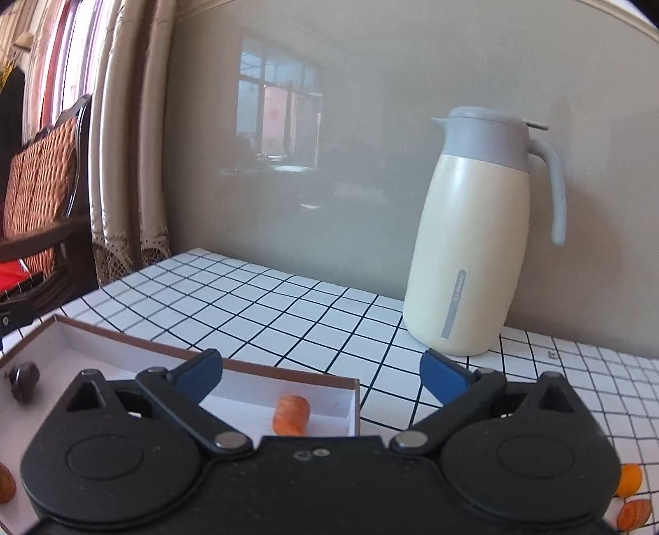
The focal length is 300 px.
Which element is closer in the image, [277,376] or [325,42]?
[277,376]

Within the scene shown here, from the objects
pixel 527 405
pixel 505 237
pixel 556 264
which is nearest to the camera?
pixel 527 405

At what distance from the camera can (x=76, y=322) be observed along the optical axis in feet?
0.80

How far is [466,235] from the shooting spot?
0.912 ft

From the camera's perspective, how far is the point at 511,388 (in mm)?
77

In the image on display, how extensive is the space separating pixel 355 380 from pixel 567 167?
396 millimetres

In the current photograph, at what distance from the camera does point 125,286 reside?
417 mm

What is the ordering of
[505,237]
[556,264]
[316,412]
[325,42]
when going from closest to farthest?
[316,412], [505,237], [556,264], [325,42]

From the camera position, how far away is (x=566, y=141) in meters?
0.29

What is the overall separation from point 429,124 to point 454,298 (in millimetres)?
248

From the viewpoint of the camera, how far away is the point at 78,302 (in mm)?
351

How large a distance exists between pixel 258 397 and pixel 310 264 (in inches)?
12.38

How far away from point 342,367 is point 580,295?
14.72 inches

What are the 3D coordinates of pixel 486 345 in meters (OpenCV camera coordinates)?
(0.192, 0.077, 0.318)

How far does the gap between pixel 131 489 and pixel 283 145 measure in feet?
1.67

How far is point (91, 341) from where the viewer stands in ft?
0.80

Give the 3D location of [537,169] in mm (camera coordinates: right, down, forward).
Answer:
(292, -150, 323)

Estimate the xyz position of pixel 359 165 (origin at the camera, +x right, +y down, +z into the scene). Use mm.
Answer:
(55, -170, 434)

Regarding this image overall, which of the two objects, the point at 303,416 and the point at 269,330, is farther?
the point at 269,330

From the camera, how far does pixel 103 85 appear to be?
1.357ft

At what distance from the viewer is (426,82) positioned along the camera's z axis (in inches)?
13.75

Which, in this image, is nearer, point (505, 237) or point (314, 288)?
point (505, 237)

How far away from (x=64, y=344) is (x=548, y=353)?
60.2cm
